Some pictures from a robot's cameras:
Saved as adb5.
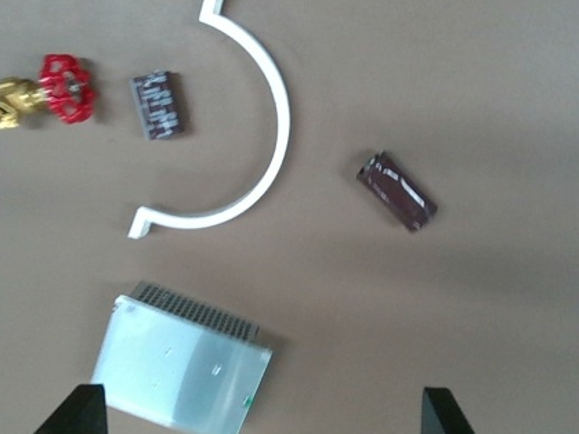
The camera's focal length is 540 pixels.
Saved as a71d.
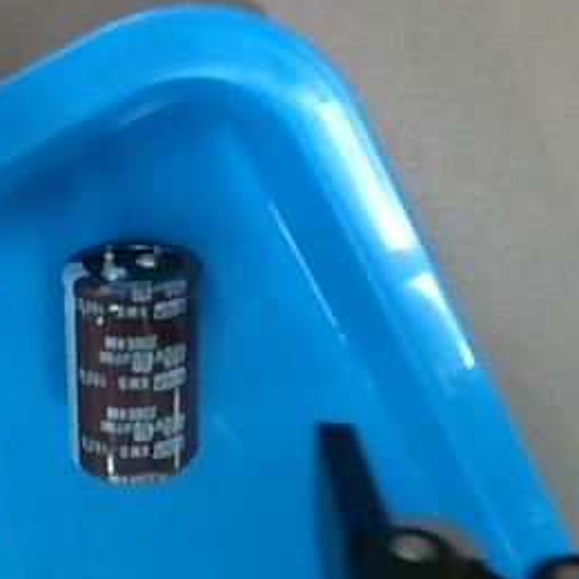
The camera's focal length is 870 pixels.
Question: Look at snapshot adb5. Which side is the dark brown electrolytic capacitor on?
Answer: Right

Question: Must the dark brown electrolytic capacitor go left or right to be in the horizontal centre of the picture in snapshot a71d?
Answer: Right

